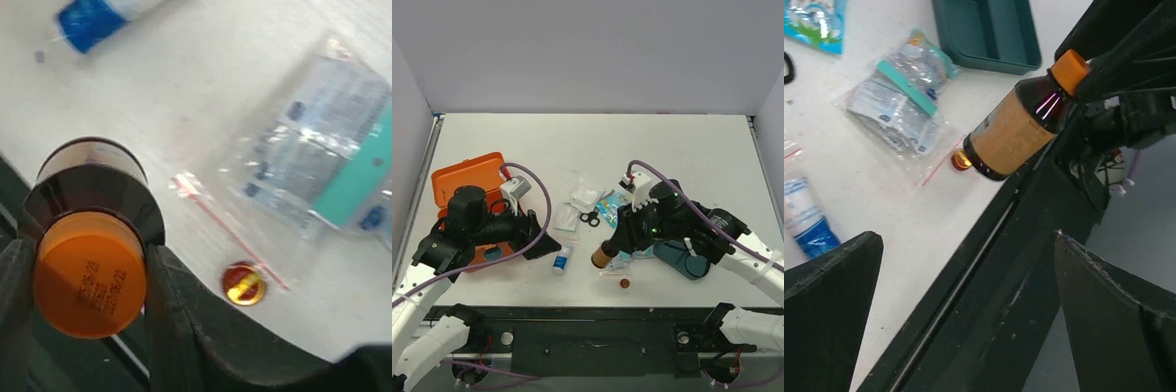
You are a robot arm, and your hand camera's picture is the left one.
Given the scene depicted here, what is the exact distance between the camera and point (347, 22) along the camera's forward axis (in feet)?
1.073

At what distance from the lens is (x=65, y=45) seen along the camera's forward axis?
1.127 ft

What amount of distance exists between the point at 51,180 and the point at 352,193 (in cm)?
19.2

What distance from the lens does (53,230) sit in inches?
5.37

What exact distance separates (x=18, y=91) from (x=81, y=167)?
0.239m

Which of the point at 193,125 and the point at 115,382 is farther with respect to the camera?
the point at 115,382

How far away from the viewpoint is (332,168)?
313mm

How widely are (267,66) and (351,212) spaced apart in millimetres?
96

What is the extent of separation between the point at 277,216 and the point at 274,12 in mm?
118

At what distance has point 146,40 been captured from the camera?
35.3 centimetres

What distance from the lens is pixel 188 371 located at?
0.086 meters

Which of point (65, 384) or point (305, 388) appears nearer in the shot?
point (305, 388)

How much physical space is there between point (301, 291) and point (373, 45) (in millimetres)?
142

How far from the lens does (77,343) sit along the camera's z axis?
37.8cm

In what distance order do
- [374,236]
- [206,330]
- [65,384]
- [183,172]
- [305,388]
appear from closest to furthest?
[305,388] → [206,330] → [374,236] → [183,172] → [65,384]

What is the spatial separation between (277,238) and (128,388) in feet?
0.459

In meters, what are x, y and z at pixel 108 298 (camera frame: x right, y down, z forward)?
(-0.021, 0.025, 0.135)

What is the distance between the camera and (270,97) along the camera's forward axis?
339 millimetres

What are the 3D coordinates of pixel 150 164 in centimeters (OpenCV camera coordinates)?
(-3.0, -2.0, 35.9)

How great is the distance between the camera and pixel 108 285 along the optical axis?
13.5 cm

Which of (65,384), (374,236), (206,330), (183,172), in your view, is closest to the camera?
(206,330)

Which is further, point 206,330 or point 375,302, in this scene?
point 375,302

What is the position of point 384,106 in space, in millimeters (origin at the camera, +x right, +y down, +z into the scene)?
(96, -47, 313)
